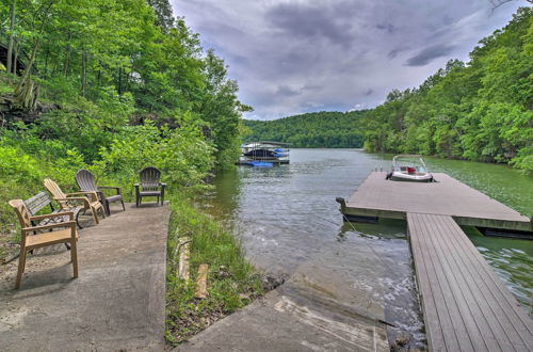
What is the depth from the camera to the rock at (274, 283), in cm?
424.6
